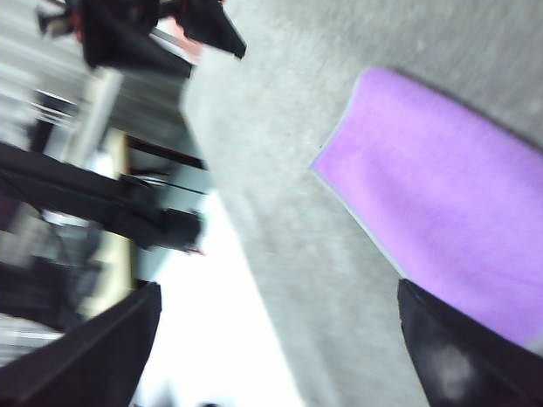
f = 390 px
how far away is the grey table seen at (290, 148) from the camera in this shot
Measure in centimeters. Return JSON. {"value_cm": 46.4}
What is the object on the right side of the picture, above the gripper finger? A folded purple cloth
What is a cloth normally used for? A cloth is normally used for wiping or drying things.
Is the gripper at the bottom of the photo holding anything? No, its fingers are open with nothing between them.
